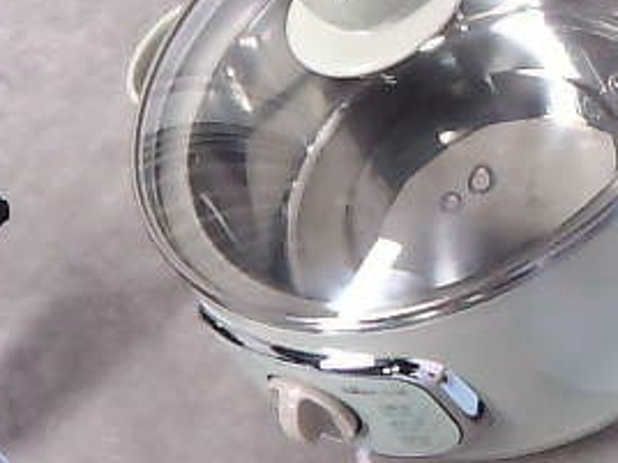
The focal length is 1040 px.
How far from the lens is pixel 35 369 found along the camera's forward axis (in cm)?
59.3

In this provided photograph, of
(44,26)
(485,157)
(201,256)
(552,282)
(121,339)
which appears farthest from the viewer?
(44,26)

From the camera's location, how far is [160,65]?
0.454 metres

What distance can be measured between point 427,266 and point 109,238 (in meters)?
0.228

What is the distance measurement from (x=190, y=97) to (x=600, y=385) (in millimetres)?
207

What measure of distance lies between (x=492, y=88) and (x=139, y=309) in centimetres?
23.0

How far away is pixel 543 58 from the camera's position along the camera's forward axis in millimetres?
476

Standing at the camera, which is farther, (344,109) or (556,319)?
(344,109)

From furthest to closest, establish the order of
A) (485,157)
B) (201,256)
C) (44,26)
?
1. (44,26)
2. (485,157)
3. (201,256)

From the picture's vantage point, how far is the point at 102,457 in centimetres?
53.7

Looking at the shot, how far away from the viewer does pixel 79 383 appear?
0.573 metres

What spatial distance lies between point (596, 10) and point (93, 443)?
1.074 feet

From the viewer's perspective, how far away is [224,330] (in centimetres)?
38.8

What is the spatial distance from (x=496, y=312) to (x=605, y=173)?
153mm

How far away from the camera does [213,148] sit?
1.463 feet

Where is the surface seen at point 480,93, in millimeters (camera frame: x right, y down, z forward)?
(82, -66, 497)

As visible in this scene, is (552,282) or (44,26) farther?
(44,26)

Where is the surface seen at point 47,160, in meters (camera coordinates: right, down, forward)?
(-0.170, -0.046, 0.694)

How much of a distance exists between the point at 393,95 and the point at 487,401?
0.177 m

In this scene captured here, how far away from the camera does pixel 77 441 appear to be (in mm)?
550

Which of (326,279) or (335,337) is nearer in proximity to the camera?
(335,337)

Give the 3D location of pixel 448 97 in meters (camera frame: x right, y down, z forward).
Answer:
(0.066, -0.063, 0.498)

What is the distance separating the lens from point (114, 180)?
65.5 cm
